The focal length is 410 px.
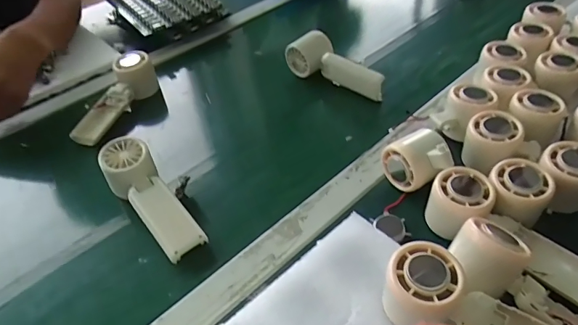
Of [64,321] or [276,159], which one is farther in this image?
[276,159]

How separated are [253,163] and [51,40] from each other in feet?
1.284

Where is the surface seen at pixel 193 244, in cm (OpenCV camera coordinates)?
(-9.7, 8.4, 41.9)

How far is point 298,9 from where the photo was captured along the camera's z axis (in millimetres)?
946

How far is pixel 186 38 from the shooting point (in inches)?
29.92

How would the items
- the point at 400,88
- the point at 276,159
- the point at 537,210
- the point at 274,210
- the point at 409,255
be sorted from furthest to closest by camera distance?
the point at 400,88 → the point at 276,159 → the point at 274,210 → the point at 537,210 → the point at 409,255

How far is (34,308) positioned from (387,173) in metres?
0.392

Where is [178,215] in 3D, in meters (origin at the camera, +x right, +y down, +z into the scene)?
(-0.116, 0.056, 0.432)

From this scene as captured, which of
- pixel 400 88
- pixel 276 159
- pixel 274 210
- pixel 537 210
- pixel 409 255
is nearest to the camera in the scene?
pixel 409 255

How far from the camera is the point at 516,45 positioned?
0.585 meters

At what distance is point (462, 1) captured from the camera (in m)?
0.909

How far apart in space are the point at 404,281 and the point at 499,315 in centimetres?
8.2

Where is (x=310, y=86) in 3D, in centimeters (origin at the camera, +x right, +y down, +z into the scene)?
(3.3, -11.9, 64.2)

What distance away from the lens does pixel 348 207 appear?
1.483 feet

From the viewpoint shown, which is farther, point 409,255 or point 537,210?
point 537,210

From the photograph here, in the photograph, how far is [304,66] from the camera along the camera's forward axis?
630 mm

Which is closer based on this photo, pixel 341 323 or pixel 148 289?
pixel 341 323

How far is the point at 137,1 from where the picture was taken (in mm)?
784

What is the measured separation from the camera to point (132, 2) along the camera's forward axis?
2.568 feet

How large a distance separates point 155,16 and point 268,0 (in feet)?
0.771

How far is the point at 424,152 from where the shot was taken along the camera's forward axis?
433mm

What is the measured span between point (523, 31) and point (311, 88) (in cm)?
31.4
